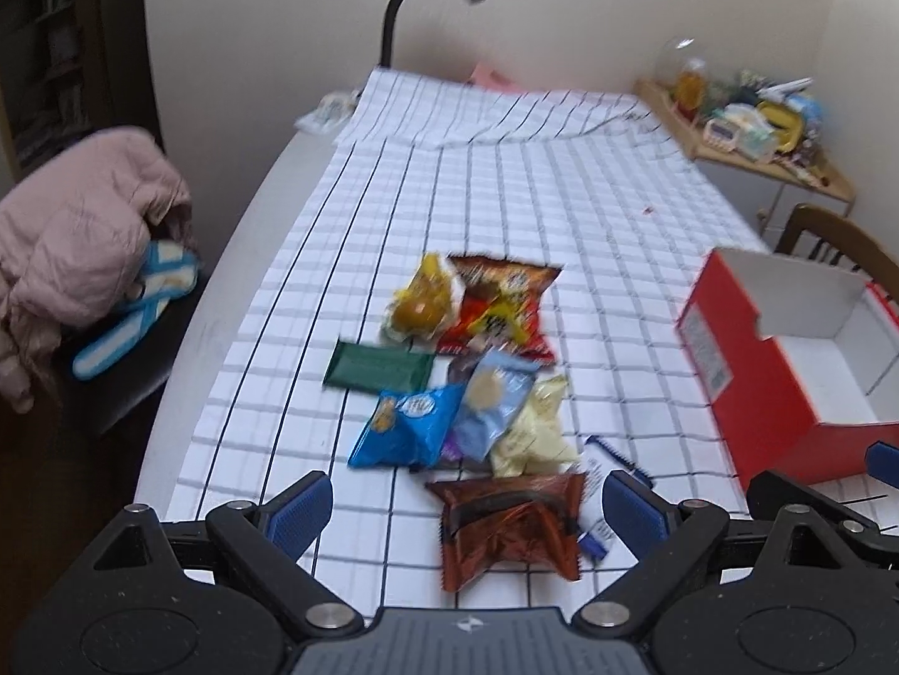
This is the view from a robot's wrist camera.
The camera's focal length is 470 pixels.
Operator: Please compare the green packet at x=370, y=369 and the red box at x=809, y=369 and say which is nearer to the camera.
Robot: The green packet
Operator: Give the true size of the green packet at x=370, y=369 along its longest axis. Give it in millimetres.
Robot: 85 mm
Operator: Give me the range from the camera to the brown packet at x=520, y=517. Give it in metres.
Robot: 0.263 m
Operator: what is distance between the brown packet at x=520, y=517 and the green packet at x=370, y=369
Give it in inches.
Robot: 7.3 in
